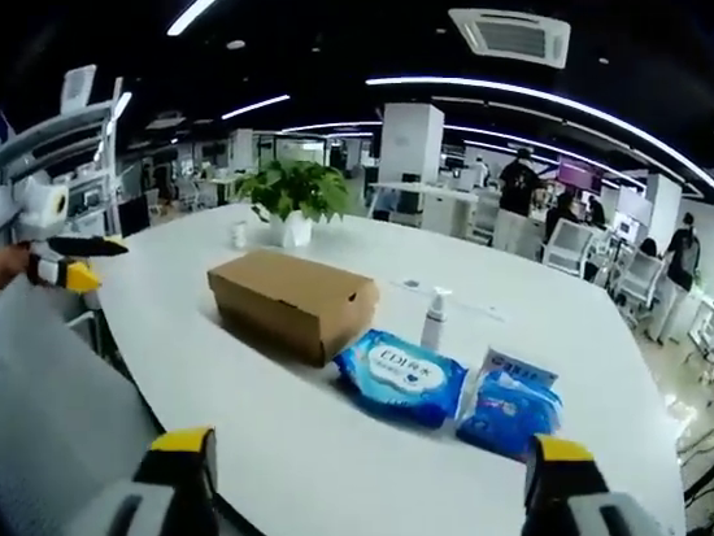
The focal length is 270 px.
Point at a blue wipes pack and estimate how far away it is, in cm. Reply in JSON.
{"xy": [404, 382], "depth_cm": 34.2}
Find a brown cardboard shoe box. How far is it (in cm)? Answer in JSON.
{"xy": [309, 305], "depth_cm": 37.9}
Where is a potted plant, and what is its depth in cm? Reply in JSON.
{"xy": [291, 194], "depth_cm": 76.5}
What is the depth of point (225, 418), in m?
0.298
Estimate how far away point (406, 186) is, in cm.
343.3
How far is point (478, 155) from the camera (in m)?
5.288
